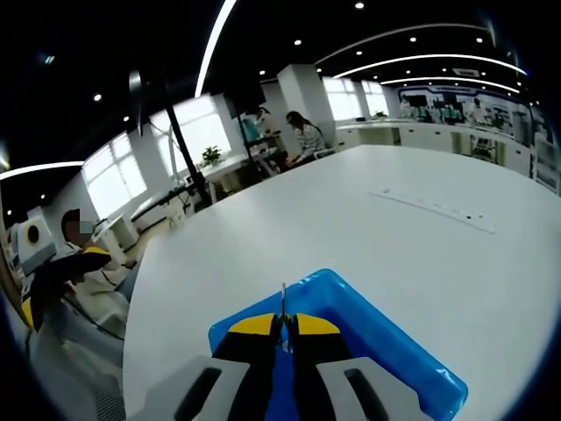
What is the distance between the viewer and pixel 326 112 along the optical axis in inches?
136.95

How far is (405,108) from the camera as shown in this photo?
353.7 centimetres

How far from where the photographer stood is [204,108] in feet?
10.863

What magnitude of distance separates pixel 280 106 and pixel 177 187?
14.285 ft

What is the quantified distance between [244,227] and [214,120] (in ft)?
13.684

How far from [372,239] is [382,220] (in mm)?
56

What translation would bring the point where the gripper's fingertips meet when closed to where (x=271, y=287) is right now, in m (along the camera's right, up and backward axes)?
(-0.019, -0.020, -0.109)

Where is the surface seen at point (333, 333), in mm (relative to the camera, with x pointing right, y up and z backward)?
(25, -53, -76)

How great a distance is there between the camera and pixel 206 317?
0.210m

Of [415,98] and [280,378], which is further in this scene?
[415,98]

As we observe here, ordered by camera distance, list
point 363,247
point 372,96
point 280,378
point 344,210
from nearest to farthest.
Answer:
1. point 280,378
2. point 363,247
3. point 344,210
4. point 372,96

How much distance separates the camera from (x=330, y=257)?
253 millimetres

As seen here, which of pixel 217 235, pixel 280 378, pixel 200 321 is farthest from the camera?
pixel 217 235

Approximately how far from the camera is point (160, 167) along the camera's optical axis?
128.64 inches

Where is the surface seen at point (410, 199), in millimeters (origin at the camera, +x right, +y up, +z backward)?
(265, 53, -316)

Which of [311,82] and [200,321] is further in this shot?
[311,82]

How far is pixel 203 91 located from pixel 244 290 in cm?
463.3

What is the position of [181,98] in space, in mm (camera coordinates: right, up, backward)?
(-2274, 2845, -2980)

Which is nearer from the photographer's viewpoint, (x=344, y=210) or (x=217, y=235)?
(x=344, y=210)

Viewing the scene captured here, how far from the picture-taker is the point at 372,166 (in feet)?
1.828

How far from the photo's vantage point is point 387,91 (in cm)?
449.9

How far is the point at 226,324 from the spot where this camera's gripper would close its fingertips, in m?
0.058

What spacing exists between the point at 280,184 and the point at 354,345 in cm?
55.4

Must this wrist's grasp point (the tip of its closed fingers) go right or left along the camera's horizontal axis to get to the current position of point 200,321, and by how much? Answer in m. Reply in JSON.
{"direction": "left", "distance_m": 0.114}

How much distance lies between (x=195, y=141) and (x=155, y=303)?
4143 millimetres

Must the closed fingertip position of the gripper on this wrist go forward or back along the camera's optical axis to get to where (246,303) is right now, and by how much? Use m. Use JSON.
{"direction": "forward", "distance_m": 0.093}

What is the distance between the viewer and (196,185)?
762mm
